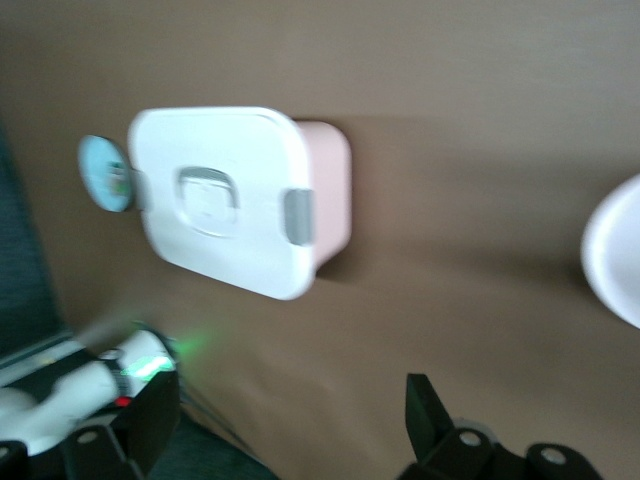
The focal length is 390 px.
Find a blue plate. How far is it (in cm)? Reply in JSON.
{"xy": [103, 172], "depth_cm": 94.8}
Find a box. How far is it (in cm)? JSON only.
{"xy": [225, 200], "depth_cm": 50.6}
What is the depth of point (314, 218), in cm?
45.9
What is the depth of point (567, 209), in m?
0.42
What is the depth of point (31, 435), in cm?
78.8
